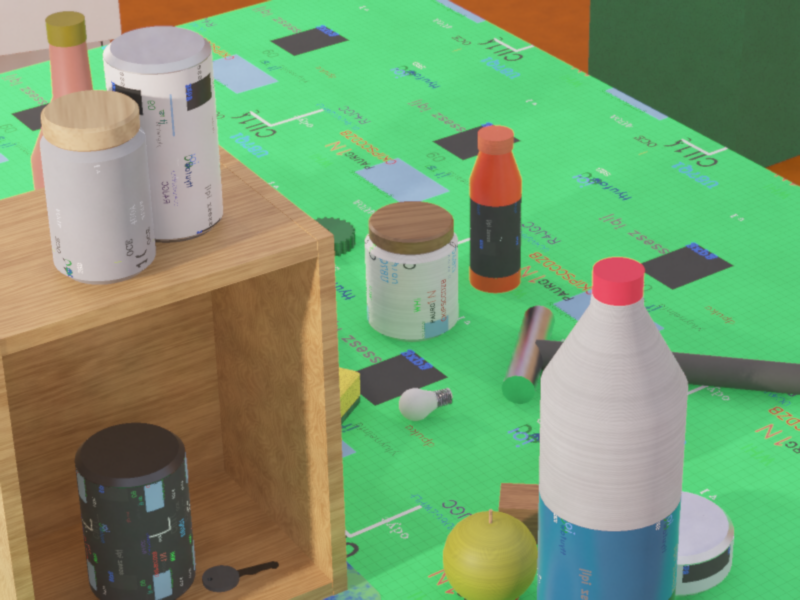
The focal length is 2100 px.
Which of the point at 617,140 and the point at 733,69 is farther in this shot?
the point at 733,69

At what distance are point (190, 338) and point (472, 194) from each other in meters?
0.369

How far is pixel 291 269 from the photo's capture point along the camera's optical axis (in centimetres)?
136.5

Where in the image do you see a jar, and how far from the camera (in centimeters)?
(411, 271), 170.9 centimeters

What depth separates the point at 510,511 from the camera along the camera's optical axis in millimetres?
1495

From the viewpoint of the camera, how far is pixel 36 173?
1629 millimetres

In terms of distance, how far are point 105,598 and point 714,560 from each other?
0.418m

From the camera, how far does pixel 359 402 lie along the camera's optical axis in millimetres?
1668

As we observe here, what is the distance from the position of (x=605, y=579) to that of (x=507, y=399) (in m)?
0.397

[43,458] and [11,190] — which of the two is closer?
[43,458]

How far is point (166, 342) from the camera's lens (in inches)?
58.77

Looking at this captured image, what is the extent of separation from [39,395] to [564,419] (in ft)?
1.337

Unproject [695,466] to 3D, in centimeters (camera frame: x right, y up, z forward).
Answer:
(22.3, -12.6, 158.7)

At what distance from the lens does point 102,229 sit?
1.250 m

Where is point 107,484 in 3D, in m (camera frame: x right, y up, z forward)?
(-0.192, -0.121, 1.377)

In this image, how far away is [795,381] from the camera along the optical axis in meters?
1.653

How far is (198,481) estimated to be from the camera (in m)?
1.562
